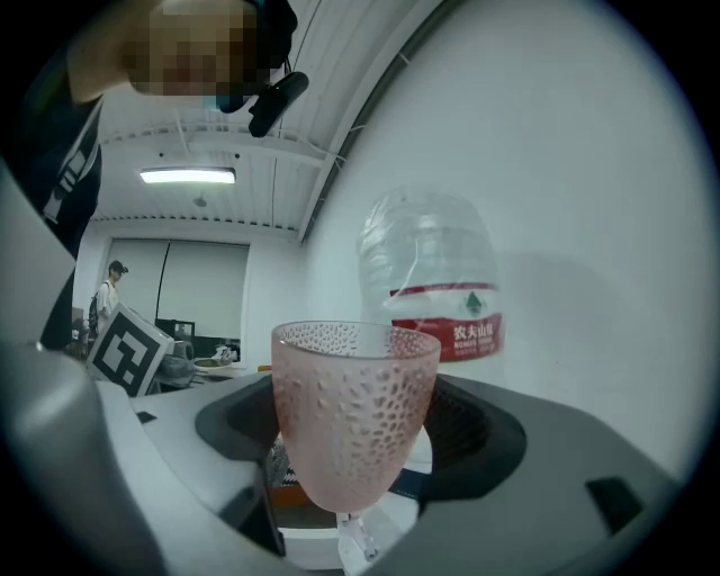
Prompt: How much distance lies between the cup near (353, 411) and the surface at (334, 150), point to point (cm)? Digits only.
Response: 163.2

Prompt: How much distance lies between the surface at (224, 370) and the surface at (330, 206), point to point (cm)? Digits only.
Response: 282.1

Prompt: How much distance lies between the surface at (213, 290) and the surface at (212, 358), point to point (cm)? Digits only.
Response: 110.9

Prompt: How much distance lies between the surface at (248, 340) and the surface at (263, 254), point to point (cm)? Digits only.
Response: 143.4

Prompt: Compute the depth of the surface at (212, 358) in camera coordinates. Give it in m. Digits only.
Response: 2.097

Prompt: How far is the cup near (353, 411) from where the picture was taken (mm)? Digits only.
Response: 52

